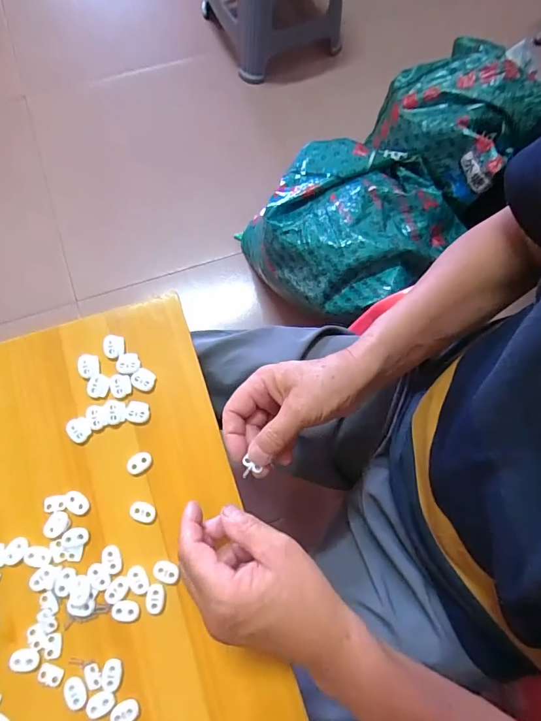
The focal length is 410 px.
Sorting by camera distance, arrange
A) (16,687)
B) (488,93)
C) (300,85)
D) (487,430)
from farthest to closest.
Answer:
1. (300,85)
2. (488,93)
3. (16,687)
4. (487,430)

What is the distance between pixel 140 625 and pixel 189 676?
5.9cm

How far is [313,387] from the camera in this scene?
330 millimetres

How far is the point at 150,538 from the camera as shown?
36.0 centimetres

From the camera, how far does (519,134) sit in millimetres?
743

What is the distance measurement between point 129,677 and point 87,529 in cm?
12.3

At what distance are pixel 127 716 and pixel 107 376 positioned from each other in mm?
281

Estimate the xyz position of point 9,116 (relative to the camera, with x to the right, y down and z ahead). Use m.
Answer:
(-0.650, -0.608, 1.010)

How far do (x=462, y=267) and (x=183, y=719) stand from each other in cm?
45.5

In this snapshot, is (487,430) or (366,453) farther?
(366,453)

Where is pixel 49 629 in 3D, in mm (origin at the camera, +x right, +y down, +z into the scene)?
(-186, 227, 342)

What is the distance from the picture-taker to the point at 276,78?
3.673ft

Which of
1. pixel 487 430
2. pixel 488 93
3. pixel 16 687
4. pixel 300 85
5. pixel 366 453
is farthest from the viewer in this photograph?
pixel 300 85

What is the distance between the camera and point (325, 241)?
70.5 cm

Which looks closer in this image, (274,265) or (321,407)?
(321,407)

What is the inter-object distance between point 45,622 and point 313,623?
23.5cm

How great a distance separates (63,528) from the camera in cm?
35.8

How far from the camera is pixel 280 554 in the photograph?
290mm

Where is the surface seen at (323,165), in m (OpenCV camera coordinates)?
(0.096, -0.352, 0.732)

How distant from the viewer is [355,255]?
682 mm

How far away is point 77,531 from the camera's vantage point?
1.176ft

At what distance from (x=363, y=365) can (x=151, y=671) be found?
31.2 cm
